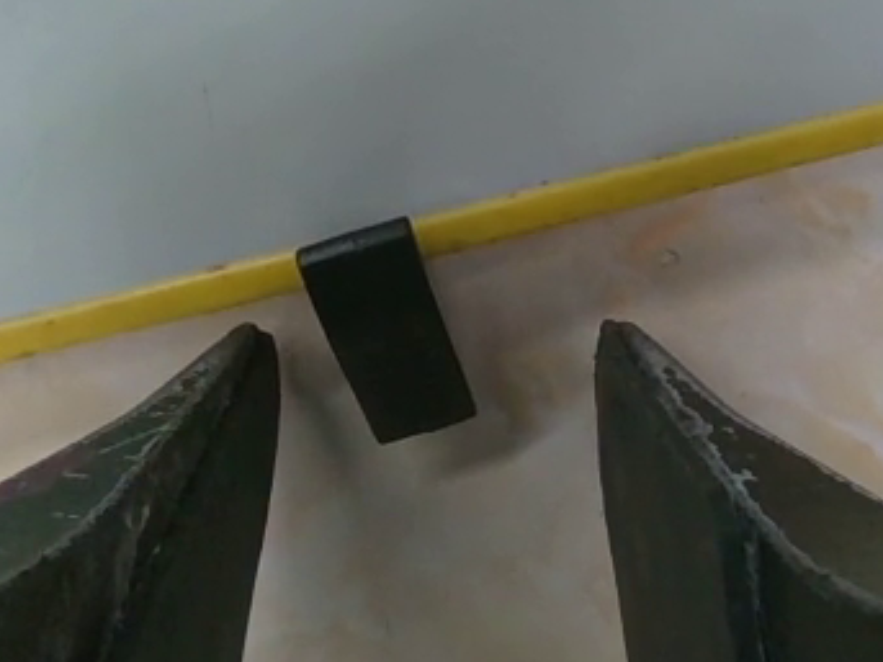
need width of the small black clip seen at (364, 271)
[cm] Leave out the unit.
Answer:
1.3
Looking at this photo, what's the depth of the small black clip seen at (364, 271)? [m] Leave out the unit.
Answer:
0.122
